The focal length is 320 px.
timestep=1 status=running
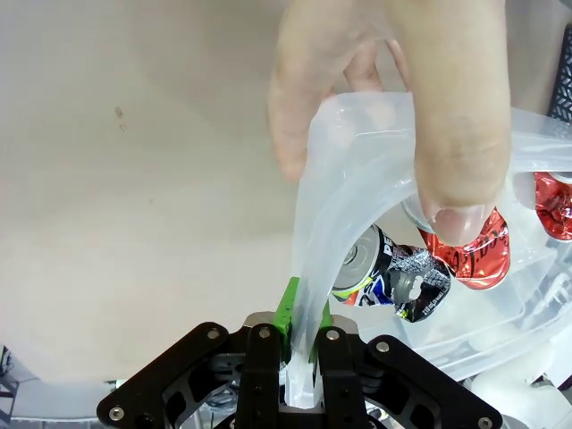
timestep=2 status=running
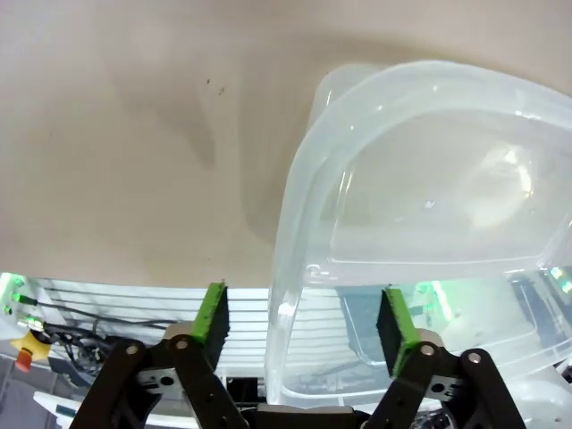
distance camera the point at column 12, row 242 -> Approx. 7 inches
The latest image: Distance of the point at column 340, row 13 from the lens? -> Approx. 6 inches
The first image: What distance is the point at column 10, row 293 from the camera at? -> Approx. 11 inches
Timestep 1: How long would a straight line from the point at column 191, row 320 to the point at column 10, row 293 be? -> Approx. 10 inches
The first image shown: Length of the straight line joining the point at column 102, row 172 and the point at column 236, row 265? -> Approx. 8 inches
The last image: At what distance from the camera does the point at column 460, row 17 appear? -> Approx. 6 inches
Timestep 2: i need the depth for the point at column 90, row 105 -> Approx. 6 inches
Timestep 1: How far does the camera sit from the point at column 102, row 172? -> Approx. 10 inches
